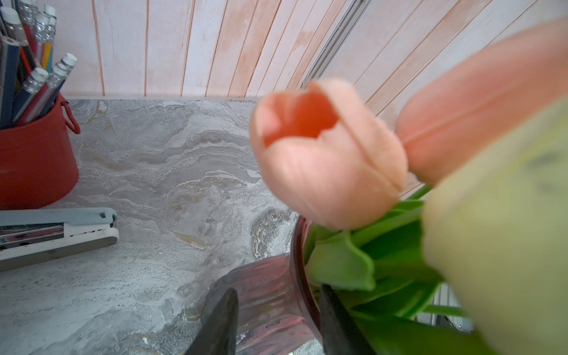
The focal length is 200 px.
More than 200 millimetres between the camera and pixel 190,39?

yes

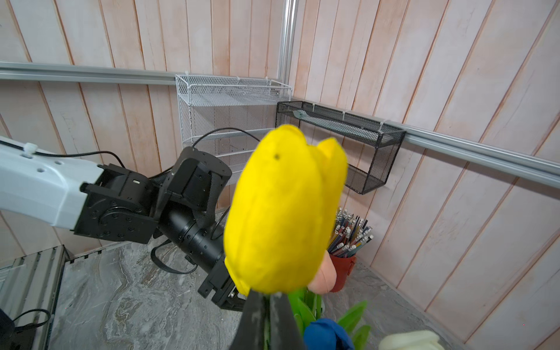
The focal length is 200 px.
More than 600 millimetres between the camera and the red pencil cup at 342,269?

no

